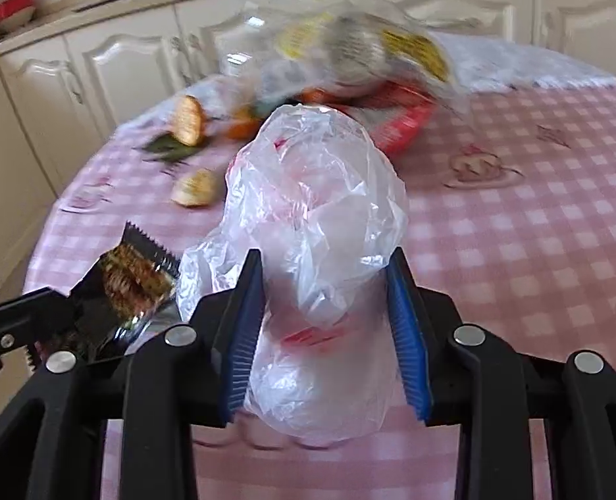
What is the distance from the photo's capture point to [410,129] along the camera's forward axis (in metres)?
0.240

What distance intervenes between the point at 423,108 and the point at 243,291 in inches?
7.65

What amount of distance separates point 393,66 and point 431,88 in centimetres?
3.3

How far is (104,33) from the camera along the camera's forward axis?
0.868 metres

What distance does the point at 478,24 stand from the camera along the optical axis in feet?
2.272

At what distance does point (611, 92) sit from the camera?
0.296 meters

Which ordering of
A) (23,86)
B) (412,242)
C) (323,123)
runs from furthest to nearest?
(23,86) > (412,242) > (323,123)

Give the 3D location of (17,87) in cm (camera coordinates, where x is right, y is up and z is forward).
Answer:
(-102.0, 48.9, 105.7)

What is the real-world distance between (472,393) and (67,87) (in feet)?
4.338

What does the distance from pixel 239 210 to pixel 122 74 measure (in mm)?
1050

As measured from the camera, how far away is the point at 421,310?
0.093 m

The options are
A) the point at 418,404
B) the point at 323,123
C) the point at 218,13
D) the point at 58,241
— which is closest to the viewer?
the point at 418,404

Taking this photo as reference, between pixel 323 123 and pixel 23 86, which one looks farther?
pixel 23 86

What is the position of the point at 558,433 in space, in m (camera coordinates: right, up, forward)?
(0.049, -0.041, 0.066)

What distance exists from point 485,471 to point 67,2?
2037mm

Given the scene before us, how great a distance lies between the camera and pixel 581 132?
0.859 feet

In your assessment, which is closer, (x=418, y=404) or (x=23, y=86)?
(x=418, y=404)

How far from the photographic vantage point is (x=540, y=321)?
0.169 meters

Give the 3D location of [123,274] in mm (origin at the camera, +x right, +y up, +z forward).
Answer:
(-85, -15, 175)

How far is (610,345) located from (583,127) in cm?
20.6

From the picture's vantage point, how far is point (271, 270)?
4.64 inches

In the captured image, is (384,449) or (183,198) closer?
(384,449)

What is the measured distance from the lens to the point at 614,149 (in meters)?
0.241
